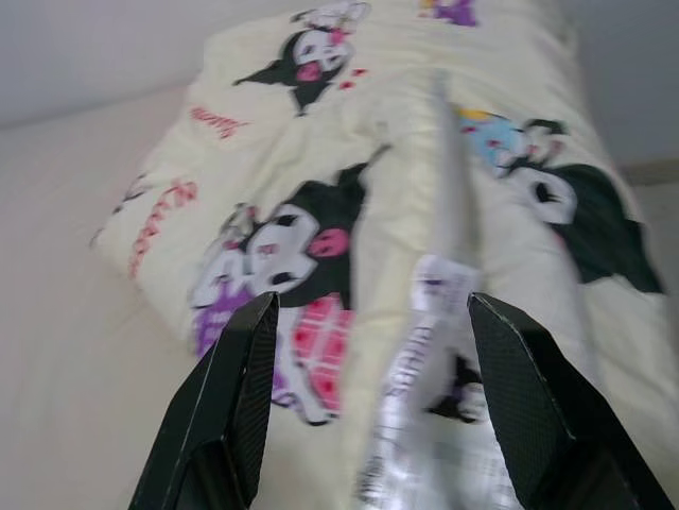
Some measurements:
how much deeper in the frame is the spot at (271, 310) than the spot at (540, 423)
about 2.7 centimetres
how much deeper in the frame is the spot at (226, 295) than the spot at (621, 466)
about 32.6 centimetres
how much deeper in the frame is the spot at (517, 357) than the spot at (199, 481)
about 2.3 centimetres
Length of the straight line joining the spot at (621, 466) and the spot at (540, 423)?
about 1.4 centimetres
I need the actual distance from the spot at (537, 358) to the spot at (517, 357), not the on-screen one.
about 0.6 centimetres
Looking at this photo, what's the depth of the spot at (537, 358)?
about 8.1 centimetres
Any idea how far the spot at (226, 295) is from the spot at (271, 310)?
about 29.9 centimetres
